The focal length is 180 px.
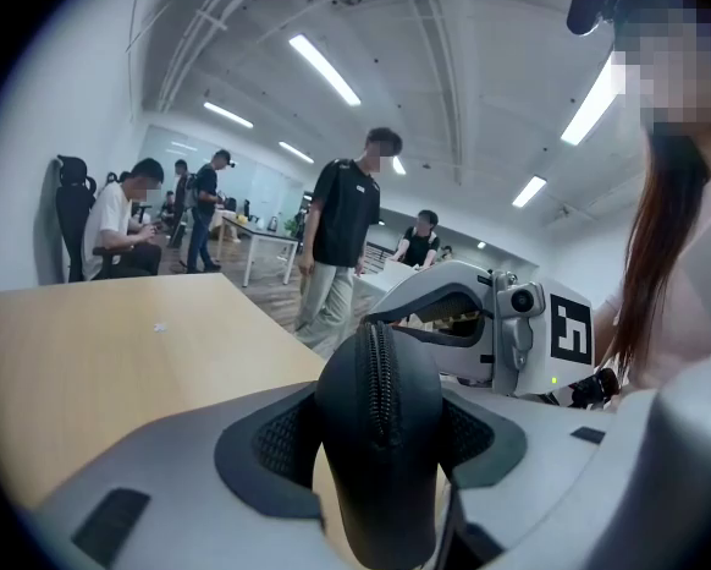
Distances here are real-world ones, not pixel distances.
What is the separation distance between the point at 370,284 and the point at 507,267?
5362 millimetres

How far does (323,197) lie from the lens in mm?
1065

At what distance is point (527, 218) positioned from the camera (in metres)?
3.70

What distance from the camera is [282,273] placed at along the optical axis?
11.071ft

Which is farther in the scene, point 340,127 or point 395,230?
point 395,230

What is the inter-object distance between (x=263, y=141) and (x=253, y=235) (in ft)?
14.38

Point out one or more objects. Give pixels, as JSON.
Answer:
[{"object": "case", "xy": [382, 471]}]

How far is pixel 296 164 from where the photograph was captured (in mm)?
5468

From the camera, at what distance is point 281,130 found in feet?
14.05

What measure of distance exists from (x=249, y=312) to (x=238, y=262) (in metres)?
3.17

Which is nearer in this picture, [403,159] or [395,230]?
[403,159]

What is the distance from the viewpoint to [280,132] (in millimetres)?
4398

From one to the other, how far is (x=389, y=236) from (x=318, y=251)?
503.5 centimetres

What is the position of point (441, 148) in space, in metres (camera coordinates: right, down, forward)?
(1.768, -2.946, 3.203)

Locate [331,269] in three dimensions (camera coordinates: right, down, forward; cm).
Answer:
(-15.6, -10.0, 120.8)

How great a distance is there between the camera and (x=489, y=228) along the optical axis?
4355 millimetres

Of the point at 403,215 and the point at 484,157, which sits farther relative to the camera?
the point at 403,215

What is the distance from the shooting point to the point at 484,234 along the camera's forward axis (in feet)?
14.70
